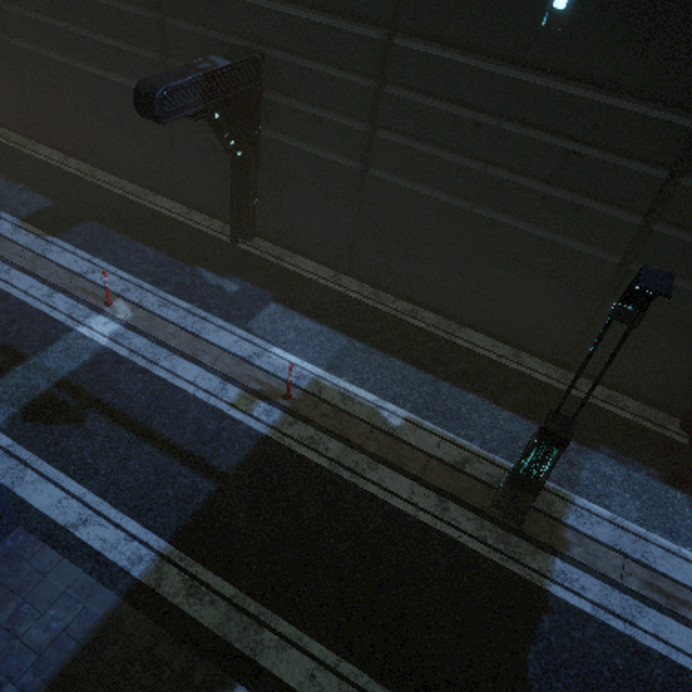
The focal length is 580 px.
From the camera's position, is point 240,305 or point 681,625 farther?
point 240,305

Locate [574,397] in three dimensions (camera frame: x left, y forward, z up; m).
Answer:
(-5.14, 13.56, -1.16)

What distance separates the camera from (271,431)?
11461 millimetres

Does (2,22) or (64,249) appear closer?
(64,249)

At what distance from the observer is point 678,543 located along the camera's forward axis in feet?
36.3

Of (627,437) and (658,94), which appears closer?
(658,94)

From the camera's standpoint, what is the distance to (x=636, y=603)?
33.0 feet

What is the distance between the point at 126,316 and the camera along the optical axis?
13236mm

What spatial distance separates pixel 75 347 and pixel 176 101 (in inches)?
218

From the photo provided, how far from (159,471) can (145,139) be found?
421 inches

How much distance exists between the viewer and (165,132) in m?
16.2

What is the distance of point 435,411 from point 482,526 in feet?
8.90

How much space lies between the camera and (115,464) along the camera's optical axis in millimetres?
10355

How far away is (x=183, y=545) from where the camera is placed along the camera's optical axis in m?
9.45

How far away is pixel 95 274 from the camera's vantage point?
560 inches

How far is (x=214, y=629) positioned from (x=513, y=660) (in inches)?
179

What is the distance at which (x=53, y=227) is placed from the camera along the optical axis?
15432 millimetres

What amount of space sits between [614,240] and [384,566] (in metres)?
7.78

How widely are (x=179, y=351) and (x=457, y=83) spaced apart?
799cm

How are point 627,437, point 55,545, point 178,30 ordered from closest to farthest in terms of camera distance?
1. point 55,545
2. point 627,437
3. point 178,30

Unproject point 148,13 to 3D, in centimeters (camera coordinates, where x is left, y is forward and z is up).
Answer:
(489, 1414, 819)

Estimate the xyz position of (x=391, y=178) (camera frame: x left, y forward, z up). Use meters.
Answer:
(-1.02, 13.55, 3.87)

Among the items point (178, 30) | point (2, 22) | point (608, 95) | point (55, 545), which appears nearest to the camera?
point (55, 545)
